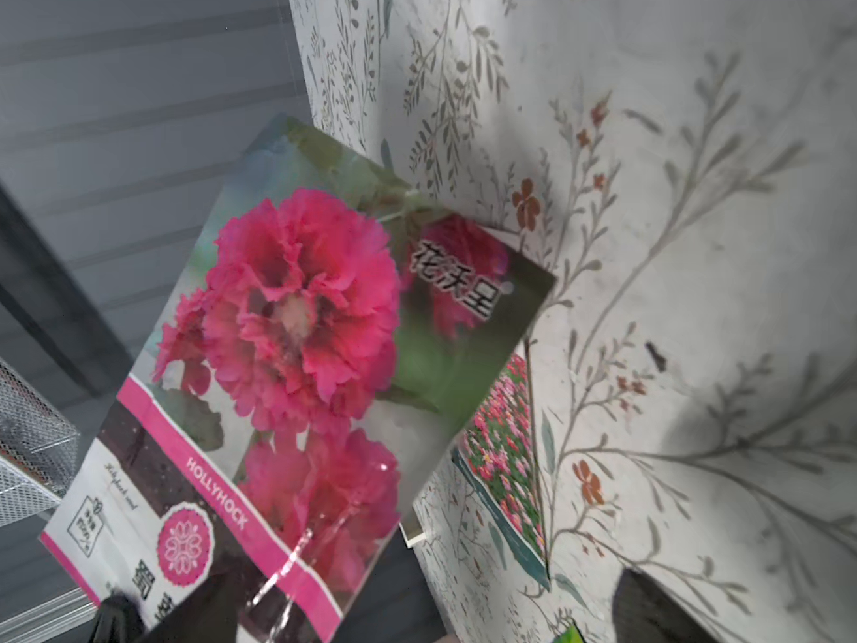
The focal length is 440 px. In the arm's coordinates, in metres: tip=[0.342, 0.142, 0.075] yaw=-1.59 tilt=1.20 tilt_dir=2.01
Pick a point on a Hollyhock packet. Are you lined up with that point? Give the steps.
Hollyhock packet: at (351, 308)
Going straight down, the gripper lands at: (674, 471)
Offset right in the image ≈ -0.071 m
Offset up in the image ≈ 0.013 m
Image right, in the arm's axes = (cos(yaw), sin(yaw)) = (cos(-1.59), sin(-1.59)) = (-0.019, -1.000)
Image up, in the arm's axes = (-sin(yaw), cos(yaw)) = (1.000, -0.019)
Move = offset right × image right + offset up × image up = -0.071 × (-0.019, -1.000) + 0.013 × (1.000, -0.019) = (0.014, 0.071) m
New position = tip + move = (0.342, 0.142) + (0.014, 0.071) = (0.356, 0.213) m
Distance to move = √(0.014² + 0.071²) = 0.072 m
Lined up (within 0.02 m)? 0.072 ≥ 0.02, so no
